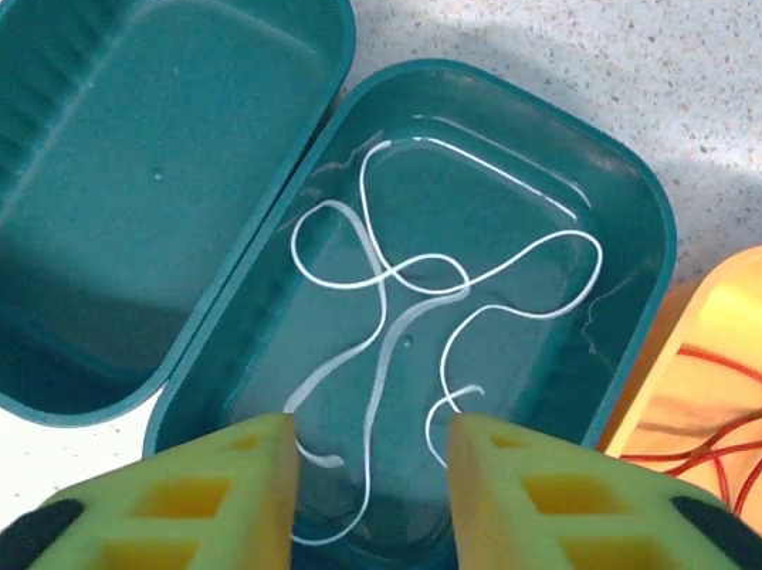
The orange bin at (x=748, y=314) on the left side of the tool? no
The dark teal oblong plastic tray at (x=104, y=151) on the left side of the tool? yes
Along the tool's pointing axis, how far past the tip is the dark teal oblong plastic tray at (x=104, y=151)? Use a full sentence. The fingertips would draw even with the dark teal oblong plastic tray at (x=104, y=151) after a forward move of 235 mm.
remaining end effector advance to the orange bin? Use a full sentence. The fingertips would draw even with the orange bin after a forward move of 176 mm.
